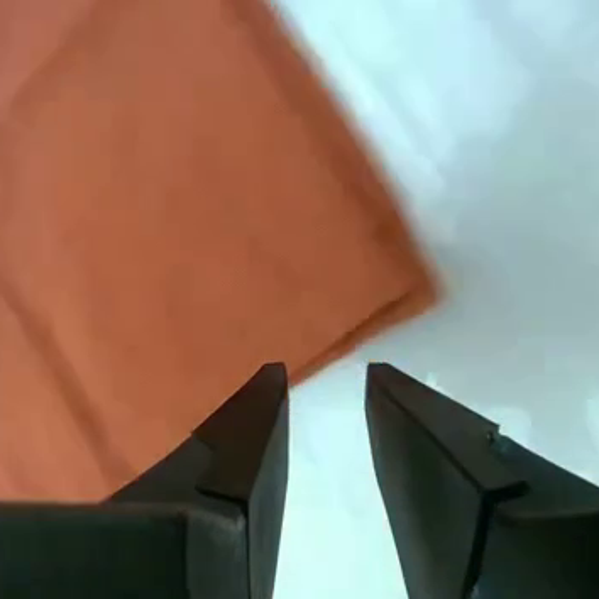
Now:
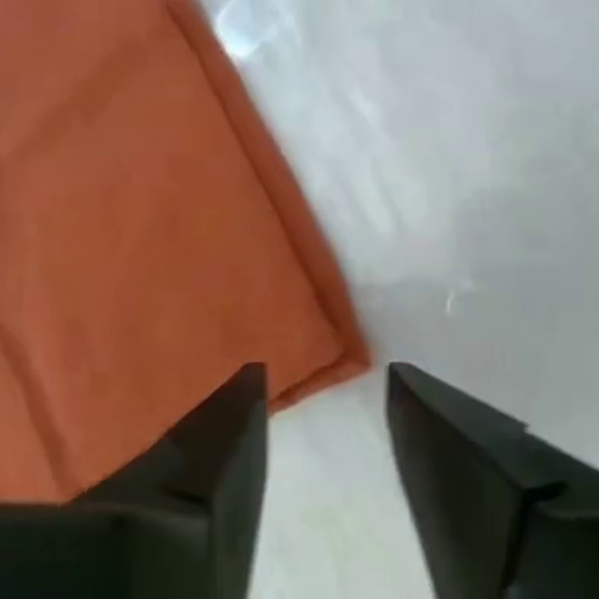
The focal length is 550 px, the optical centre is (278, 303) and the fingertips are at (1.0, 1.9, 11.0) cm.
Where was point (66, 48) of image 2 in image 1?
out of view
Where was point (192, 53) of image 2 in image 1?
out of view
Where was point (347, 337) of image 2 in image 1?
[411, 271]
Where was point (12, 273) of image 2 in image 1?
[25, 241]
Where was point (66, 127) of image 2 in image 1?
[72, 68]
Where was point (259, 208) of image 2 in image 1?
[300, 139]
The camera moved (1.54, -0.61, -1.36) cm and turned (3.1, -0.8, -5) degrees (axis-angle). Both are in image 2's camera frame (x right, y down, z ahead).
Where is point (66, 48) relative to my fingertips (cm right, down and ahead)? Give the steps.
Match in image 1: out of view, so can't triangulate
Estimated depth ≈ 16.7 cm
Right of the camera = (x − centre x) × depth ÷ focal length = (66 − 278) × 16.7 ÷ 550 = -6.4 cm
Down from the camera = (y − centre y) × depth ÷ focal length = (48 − 303) × 16.7 ÷ 550 = -7.7 cm
From the fingertips = (right, down, depth) − fingertips = (-6.4, -7.7, 16.7) − (1.0, 1.9, 11.0) = (-7.4, -9.6, 5.7) cm
Would the fingertips close on that exact spot? no
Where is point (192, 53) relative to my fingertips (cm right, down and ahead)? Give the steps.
Match in image 1: out of view, so can't triangulate
Estimated depth ≈ 15.1 cm
Right of the camera = (x − centre x) × depth ÷ focal length = (192 − 278) × 15.1 ÷ 550 = -2.4 cm
Down from the camera = (y − centre y) × depth ÷ focal length = (53 − 303) × 15.1 ÷ 550 = -6.9 cm
From the fingertips = (right, down, depth) − fingertips = (-2.4, -6.9, 15.1) − (1.0, 1.9, 11.0) = (-3.4, -8.8, 4.1) cm
Would the fingertips close on that exact spot? no
